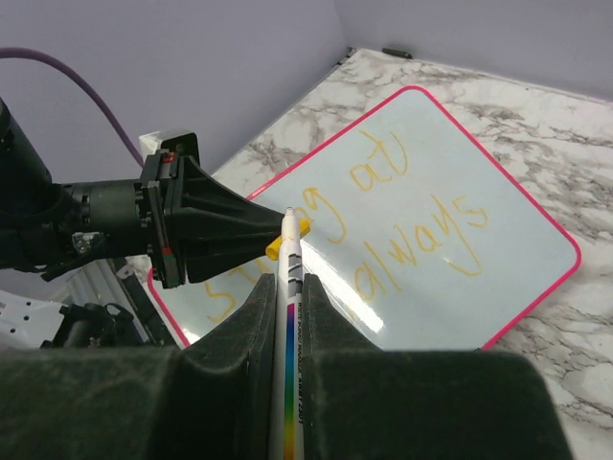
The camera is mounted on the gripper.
> Camera distance of the whiteboard located at (509,193)?
about 44.5 centimetres
> Camera distance of the marker located at (290,316)?
about 12.0 centimetres
> Camera distance of pixel (407,155)?
about 46.0 centimetres
> Camera distance of pixel (43,82)?
about 58.7 centimetres
> Camera distance of pixel (85,48)?
about 60.1 centimetres
